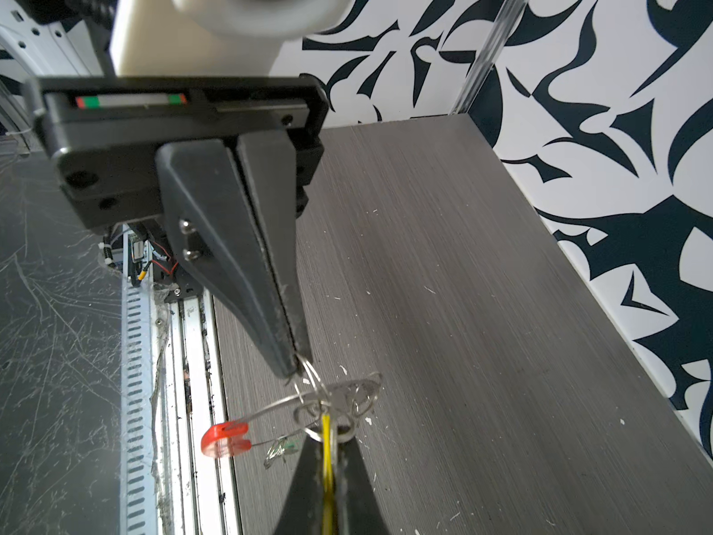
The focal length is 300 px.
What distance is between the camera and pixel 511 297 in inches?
23.63

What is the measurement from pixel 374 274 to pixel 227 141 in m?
0.46

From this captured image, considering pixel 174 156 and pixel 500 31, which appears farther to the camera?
pixel 500 31

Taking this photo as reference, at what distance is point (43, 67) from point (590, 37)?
856 mm

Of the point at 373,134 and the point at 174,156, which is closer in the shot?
the point at 174,156

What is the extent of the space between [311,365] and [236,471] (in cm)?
36.9

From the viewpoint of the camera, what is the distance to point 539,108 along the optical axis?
0.71 meters

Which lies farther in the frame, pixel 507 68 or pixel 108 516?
pixel 507 68

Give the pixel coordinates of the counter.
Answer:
[430, 278]

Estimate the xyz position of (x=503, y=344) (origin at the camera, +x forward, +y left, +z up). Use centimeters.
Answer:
(54.7, -25.2, -12.6)

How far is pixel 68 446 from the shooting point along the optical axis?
0.34 metres

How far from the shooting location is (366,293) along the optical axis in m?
0.53

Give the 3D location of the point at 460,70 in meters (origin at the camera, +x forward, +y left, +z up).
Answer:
(0.813, -0.265, 0.480)

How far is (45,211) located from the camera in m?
0.47

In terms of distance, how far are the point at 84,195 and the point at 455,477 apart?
1.655 feet

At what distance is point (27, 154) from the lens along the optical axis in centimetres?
50.7

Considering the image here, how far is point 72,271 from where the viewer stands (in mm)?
432

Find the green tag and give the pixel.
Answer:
(287, 445)

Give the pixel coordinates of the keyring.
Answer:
(315, 411)

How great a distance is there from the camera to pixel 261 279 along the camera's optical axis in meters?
0.10
